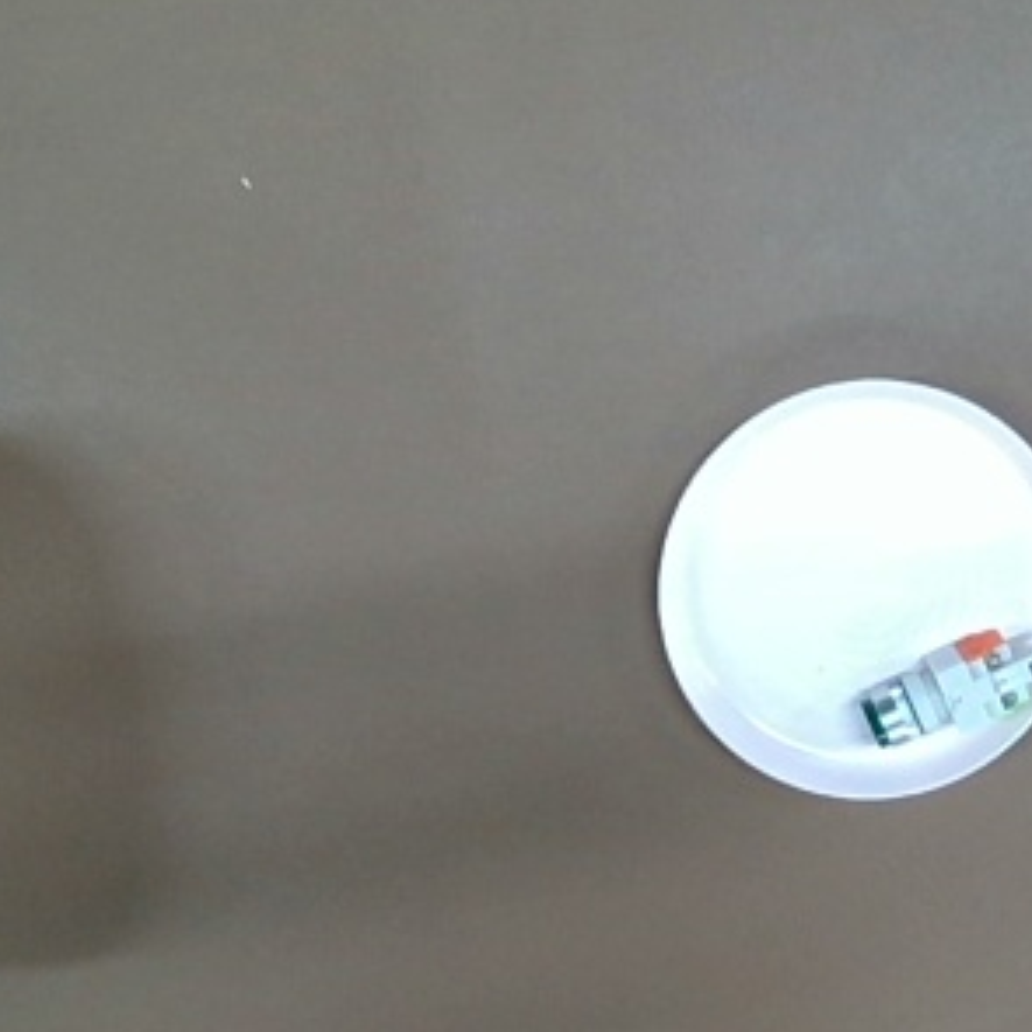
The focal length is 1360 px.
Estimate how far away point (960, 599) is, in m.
0.60
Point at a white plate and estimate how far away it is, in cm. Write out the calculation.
Pixel: (872, 522)
Edge pixels: (871, 383), (871, 799)
Apparent size = 799 - 383 = 416 px
Actual size: about 18.4 cm
Distance from the camera = focal length * actual size / apparent size = 1360 * 18.4 / 416 = 60.2 cm
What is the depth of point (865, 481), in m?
0.59
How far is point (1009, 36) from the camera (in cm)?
55.6
